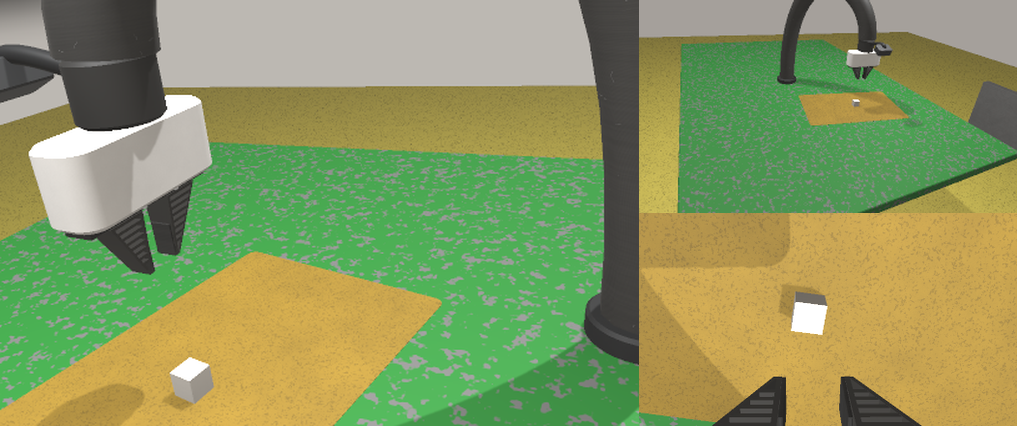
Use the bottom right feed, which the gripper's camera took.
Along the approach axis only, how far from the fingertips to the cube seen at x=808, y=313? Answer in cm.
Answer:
Still 9.9 centimetres.
